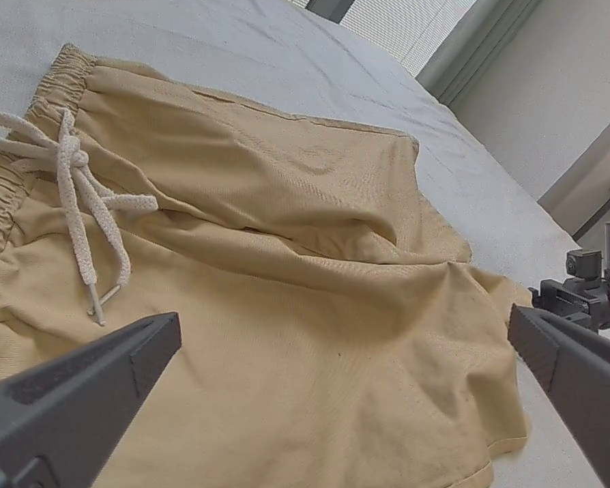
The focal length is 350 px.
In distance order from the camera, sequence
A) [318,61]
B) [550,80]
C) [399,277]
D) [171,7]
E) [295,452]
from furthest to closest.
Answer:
[550,80]
[318,61]
[171,7]
[399,277]
[295,452]

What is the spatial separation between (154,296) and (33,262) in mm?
67

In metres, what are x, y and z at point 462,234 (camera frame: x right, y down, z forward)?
(0.222, -0.006, 0.477)

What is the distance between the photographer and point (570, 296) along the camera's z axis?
346 mm

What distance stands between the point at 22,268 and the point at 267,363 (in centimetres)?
13.7

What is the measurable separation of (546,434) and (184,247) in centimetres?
36.6

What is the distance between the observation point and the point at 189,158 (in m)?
0.216

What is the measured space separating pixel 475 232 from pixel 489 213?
0.460ft

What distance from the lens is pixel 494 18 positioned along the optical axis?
1418mm

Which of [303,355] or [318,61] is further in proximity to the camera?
[318,61]

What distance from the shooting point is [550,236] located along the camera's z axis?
2.526ft

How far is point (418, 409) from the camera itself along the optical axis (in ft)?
0.806

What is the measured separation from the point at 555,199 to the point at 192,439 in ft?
8.062

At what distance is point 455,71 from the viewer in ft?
5.418

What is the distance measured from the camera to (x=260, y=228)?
236mm

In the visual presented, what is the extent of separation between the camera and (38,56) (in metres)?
0.237

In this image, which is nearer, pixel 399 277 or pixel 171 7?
pixel 399 277

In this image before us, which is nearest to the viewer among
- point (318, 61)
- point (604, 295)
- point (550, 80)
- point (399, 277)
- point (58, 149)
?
point (58, 149)

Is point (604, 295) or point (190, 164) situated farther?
point (604, 295)

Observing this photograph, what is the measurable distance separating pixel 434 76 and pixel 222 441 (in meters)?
1.889

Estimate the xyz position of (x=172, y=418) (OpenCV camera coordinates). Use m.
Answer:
(-0.063, 0.086, 0.166)

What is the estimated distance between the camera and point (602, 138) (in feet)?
4.899

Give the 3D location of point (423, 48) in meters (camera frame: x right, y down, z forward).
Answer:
(0.616, -0.990, 1.566)
